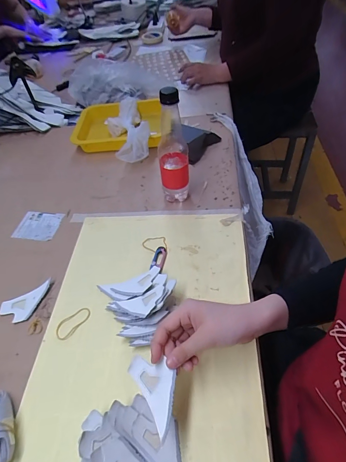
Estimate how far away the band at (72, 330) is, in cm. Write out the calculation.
Edge pixels: (88, 308), (57, 338)
Actual span ≈ 6.8 cm
Span in the image = √((88 − 57)² + (338 − 308)²) = 43 px
Focal length ≈ 300 px
Depth = focal length × actual span / span in the image = 300 × 6.8 / 43 = 47.4 cm
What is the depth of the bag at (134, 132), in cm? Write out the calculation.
Edge pixels: (120, 101), (140, 161)
Actual span ≈ 16.2 cm
Span in the image = √((140 − 120)² + (161 − 101)²) = 63 px
Depth = focal length × actual span / span in the image = 300 × 16.2 / 63 = 77.1 cm
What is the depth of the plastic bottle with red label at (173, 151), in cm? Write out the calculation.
Edge pixels: (172, 86), (172, 201)
Actual span ≈ 21.4 cm
Span in the image = 201 − 86 = 115 px
Depth = focal length × actual span / span in the image = 300 × 21.4 / 115 = 55.8 cm
